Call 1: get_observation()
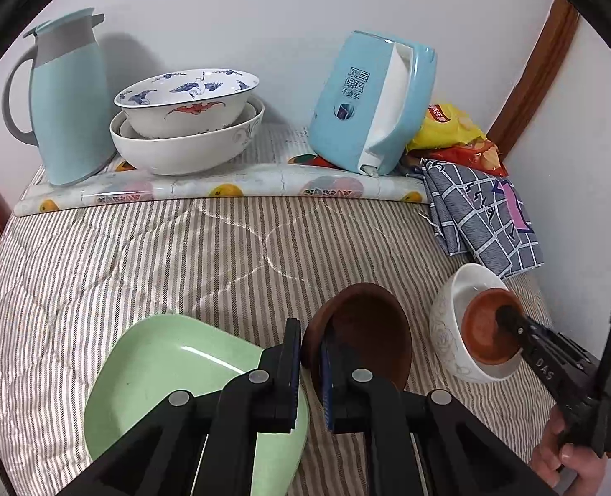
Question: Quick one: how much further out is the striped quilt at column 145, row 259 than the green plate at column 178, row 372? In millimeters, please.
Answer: 57

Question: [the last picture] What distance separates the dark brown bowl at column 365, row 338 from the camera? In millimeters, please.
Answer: 130

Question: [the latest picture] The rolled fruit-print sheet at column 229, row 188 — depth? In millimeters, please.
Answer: 265

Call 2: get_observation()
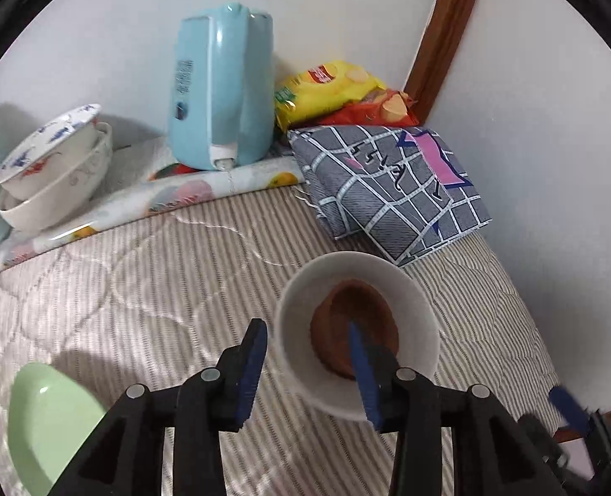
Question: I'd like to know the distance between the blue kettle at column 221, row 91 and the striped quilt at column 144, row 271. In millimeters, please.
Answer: 179

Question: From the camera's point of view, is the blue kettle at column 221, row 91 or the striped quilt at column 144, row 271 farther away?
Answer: striped quilt

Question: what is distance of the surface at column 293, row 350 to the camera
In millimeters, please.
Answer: 149

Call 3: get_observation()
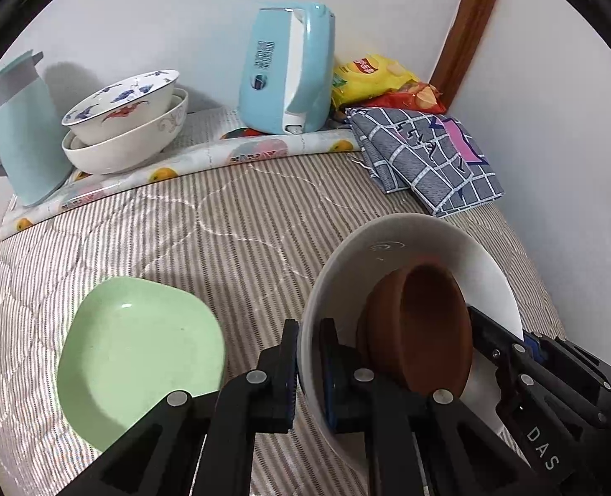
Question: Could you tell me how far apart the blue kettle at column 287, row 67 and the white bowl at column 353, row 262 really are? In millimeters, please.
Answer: 292

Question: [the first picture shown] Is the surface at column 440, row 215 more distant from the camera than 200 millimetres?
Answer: Yep

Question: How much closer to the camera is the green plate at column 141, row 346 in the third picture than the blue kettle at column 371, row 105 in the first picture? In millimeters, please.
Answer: 101

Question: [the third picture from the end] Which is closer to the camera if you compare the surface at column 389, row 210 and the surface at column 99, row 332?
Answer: surface at column 99, row 332

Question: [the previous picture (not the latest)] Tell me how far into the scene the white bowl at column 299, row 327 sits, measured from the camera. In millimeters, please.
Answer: 166

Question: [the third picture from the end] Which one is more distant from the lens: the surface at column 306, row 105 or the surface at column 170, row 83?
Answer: surface at column 306, row 105

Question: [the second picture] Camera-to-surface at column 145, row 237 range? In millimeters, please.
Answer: 235

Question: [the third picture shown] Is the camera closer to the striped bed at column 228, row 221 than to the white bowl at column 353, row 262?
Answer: Nope

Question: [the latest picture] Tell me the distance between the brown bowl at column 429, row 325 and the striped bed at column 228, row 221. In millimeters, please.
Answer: 219

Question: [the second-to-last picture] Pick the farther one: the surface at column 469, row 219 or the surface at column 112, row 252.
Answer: surface at column 469, row 219

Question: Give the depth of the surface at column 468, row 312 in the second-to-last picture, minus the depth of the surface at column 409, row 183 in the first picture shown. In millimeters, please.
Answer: -78

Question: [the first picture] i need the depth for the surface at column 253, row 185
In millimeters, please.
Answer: 273

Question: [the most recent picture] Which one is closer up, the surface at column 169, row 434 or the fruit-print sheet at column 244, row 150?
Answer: surface at column 169, row 434

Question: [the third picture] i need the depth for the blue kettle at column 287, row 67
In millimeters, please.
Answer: 270

